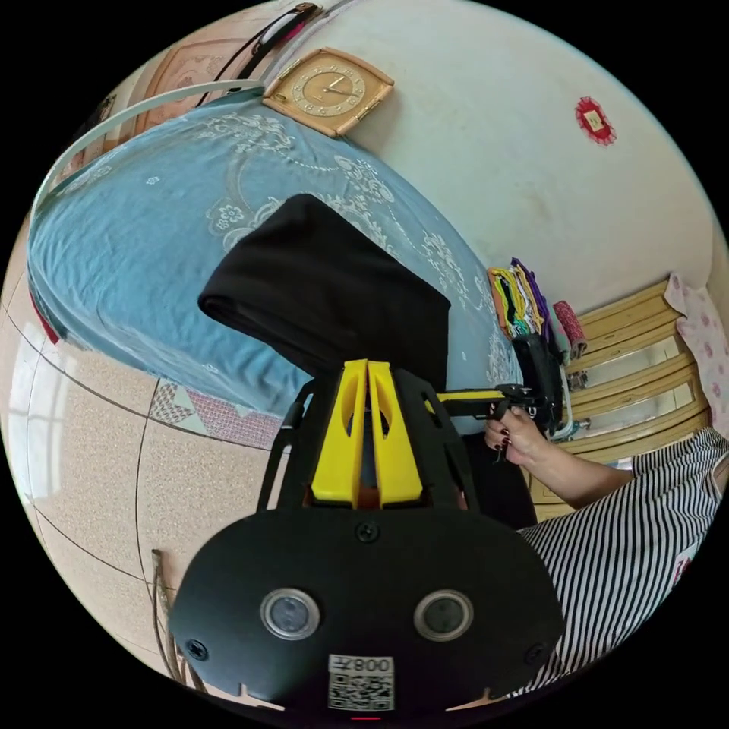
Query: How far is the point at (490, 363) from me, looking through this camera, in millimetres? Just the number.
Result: 1023
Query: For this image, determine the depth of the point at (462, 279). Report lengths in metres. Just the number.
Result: 1.094
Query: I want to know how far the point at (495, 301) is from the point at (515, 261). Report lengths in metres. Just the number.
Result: 0.370
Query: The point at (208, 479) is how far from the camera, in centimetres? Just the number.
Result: 85.1
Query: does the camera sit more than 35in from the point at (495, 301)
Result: yep
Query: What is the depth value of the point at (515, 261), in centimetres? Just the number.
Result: 128.9
